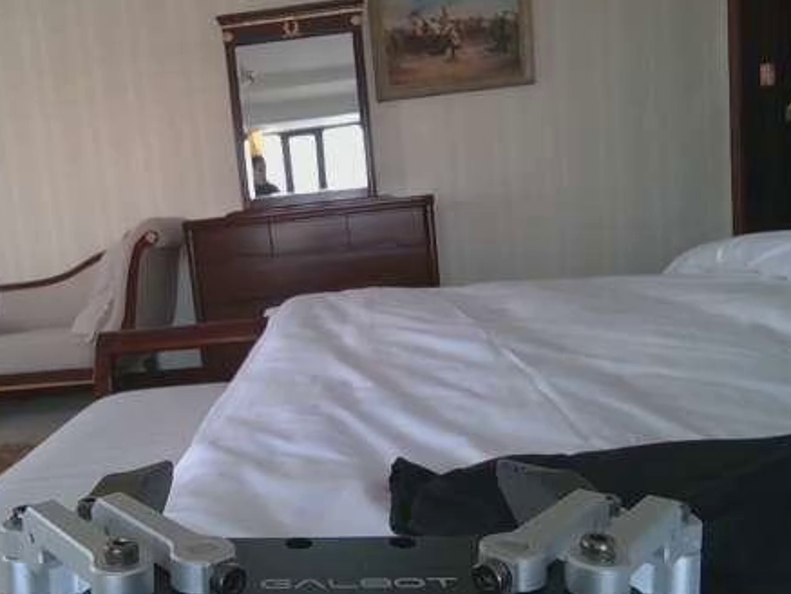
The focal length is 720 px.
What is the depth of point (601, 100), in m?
3.62
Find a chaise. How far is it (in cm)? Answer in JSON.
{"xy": [28, 355], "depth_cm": 323.8}
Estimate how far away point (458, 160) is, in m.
3.71
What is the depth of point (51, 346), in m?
3.24
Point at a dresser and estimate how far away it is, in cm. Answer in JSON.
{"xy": [256, 258], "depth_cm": 335.8}
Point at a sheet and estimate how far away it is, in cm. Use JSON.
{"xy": [453, 375], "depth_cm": 88.0}
